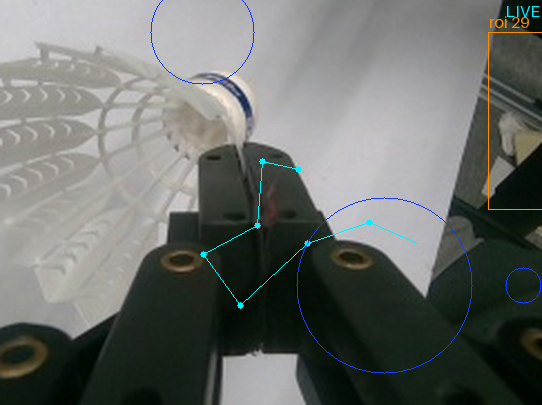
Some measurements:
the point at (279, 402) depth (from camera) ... 0.18 m.
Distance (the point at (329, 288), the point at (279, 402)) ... 0.12 m.
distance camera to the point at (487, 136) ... 1.20 m.
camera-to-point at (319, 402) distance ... 0.08 m.
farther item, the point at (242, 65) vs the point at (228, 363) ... The point at (242, 65).
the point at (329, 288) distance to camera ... 0.07 m.
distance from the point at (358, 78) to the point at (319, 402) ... 0.20 m.
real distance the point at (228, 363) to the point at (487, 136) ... 1.17 m.
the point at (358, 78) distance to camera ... 0.25 m.
